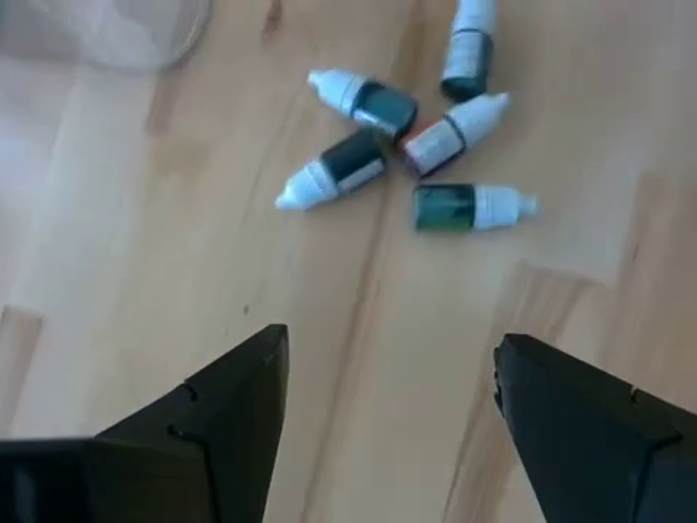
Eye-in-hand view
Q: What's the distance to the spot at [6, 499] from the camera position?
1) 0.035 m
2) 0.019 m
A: 1
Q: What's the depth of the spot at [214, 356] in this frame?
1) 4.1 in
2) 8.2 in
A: 2
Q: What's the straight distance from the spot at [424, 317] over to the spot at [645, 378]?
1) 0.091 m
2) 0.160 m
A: 1
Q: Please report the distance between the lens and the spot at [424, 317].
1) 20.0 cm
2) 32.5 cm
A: 1
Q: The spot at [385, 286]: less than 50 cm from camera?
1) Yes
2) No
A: 1
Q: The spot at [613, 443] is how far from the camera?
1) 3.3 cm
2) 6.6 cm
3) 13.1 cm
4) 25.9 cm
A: 2
